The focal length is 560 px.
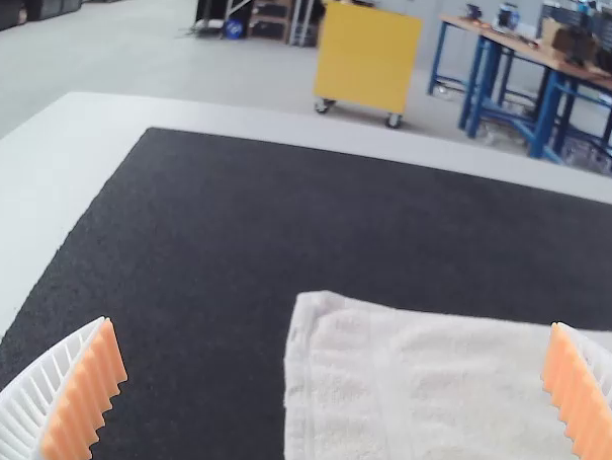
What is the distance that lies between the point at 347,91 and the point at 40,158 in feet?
9.983

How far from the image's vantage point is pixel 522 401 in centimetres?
40.4

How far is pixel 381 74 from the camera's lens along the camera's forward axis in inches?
136.78

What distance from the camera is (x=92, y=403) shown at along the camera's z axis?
0.106 metres

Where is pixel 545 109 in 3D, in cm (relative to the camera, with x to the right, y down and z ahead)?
(127.6, -65.4, 269.9)

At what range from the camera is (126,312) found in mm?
438

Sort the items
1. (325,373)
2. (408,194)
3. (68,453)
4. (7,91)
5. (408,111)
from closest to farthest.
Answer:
1. (68,453)
2. (325,373)
3. (408,194)
4. (7,91)
5. (408,111)

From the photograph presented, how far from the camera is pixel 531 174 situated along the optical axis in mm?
992

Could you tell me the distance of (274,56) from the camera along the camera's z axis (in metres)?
5.219

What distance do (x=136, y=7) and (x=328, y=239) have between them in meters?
7.620

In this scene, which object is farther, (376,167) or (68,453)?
(376,167)

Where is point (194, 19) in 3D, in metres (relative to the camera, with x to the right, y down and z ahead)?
(-1.376, -2.544, 6.191)

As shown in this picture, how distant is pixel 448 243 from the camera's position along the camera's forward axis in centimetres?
65.1

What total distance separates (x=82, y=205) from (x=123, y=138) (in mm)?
240

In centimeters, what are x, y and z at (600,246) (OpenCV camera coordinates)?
(43.8, 2.3, 73.4)

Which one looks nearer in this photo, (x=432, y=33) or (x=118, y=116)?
(x=118, y=116)

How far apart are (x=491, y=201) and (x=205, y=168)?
0.421 meters

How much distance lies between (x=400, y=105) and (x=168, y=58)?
2.227m

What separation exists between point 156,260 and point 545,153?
3267 millimetres

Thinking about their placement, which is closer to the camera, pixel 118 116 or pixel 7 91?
pixel 118 116

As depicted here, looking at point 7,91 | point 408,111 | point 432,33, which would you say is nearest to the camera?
point 7,91

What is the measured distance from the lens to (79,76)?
12.355 feet

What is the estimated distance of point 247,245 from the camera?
0.572m
